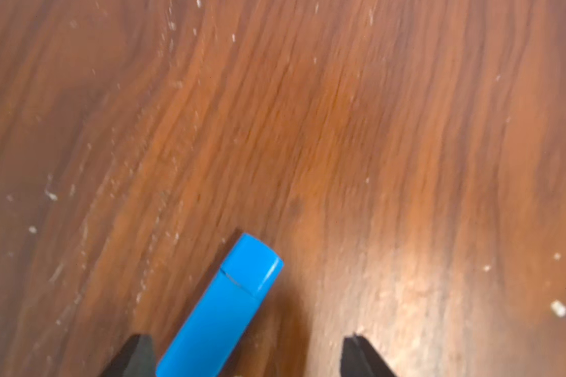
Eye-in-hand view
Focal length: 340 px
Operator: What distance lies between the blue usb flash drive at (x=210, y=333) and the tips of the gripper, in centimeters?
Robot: approx. 1.9 cm
